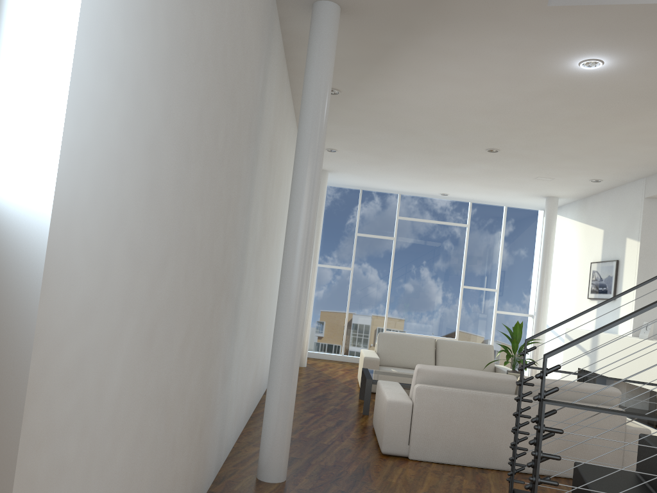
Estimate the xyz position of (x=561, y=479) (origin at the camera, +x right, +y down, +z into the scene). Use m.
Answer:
(1.39, 1.29, 3.38)

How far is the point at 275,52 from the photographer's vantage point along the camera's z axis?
315 cm

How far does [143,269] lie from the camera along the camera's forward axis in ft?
4.27

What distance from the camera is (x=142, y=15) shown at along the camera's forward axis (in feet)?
3.67

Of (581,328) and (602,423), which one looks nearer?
(602,423)

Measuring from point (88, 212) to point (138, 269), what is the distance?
31cm

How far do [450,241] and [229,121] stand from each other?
627 centimetres

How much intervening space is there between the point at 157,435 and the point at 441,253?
266 inches

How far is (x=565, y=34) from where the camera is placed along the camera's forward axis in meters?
2.94

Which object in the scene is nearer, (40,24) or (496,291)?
(40,24)

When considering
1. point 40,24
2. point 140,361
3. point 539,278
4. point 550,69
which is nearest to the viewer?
point 40,24

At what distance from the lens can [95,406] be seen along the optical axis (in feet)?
3.64

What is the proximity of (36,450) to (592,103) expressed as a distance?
12.9ft

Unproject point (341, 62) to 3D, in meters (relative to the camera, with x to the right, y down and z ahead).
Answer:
(0.08, -1.27, 3.63)

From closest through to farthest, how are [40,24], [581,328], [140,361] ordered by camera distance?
[40,24] → [140,361] → [581,328]

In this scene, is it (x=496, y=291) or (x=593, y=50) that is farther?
(x=496, y=291)

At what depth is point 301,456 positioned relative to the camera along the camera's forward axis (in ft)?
10.6

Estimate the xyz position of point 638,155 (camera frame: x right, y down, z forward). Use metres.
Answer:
(2.65, -0.91, 4.86)

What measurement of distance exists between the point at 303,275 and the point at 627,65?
2.19 meters

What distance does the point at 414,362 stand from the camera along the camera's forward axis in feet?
19.8

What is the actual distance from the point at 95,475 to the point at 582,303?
6.44 meters

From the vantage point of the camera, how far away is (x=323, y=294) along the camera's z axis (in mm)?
7935

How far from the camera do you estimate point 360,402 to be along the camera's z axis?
505cm
